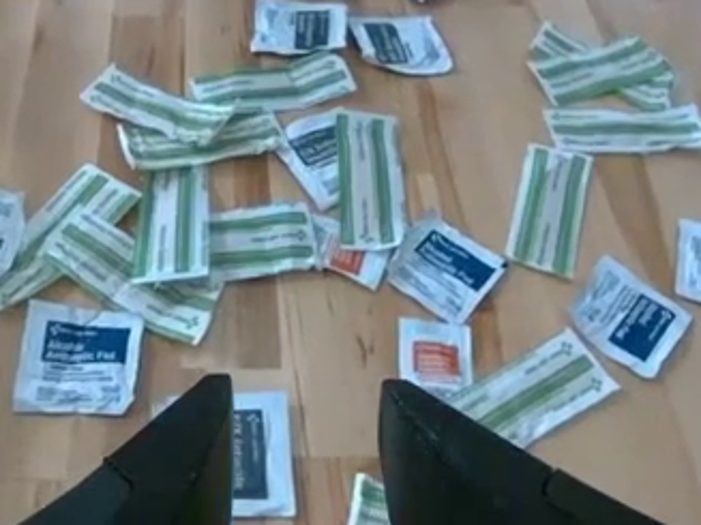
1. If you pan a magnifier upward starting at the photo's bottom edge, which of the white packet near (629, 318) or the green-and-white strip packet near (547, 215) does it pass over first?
the white packet
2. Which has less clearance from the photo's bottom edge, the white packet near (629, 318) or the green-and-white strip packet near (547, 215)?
the white packet
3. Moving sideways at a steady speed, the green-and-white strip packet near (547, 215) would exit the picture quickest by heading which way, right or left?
right
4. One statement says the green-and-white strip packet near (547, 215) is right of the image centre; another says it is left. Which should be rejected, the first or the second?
the second
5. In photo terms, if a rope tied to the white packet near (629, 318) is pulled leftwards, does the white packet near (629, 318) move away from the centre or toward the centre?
toward the centre
